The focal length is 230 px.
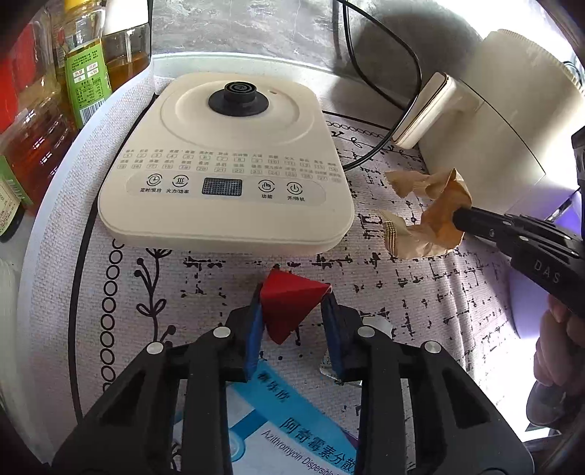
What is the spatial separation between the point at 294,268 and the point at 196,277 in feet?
0.205

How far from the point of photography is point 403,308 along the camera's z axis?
0.149 meters

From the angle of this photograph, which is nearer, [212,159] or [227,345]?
[227,345]

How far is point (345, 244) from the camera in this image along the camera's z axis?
0.538ft

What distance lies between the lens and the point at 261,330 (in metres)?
0.097

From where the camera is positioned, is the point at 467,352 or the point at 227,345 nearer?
the point at 227,345

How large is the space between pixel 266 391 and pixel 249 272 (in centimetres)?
7.2

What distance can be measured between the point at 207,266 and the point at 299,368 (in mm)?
82

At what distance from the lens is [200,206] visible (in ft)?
0.388

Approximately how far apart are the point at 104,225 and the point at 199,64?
8.97 inches

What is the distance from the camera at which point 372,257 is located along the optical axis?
165 millimetres

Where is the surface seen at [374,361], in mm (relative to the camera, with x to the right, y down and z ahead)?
(27, 41, 61)

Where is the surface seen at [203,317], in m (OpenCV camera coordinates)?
(-0.050, 0.047, 0.114)

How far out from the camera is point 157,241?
0.355 feet

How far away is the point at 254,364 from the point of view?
7.4 cm

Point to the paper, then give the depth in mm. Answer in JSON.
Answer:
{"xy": [435, 216], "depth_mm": 154}

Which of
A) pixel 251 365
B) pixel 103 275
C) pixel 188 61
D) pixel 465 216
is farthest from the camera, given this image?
pixel 188 61

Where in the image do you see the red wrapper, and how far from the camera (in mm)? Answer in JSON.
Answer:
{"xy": [290, 307], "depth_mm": 107}

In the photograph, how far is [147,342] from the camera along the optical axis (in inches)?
3.82

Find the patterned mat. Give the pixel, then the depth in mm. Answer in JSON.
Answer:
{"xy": [420, 311], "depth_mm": 152}

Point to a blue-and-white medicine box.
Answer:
(292, 428)
